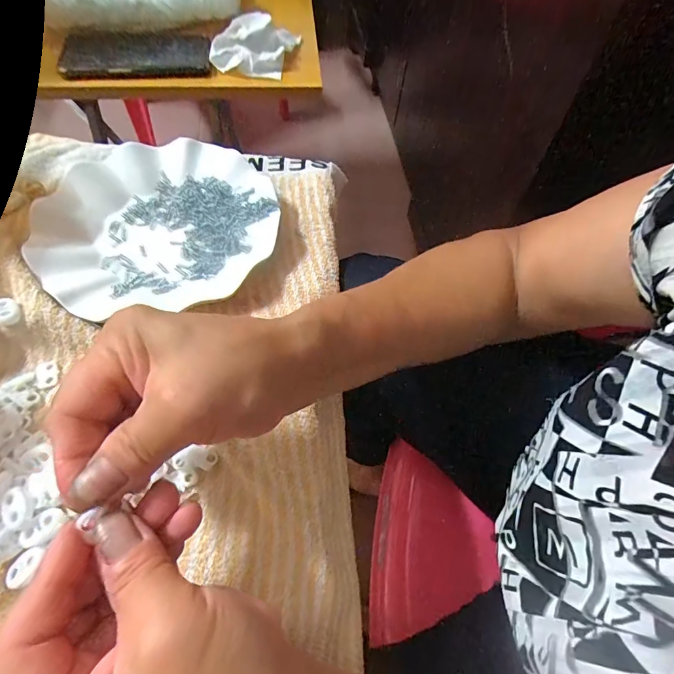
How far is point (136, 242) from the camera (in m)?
0.317
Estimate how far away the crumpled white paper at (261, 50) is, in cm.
48.5
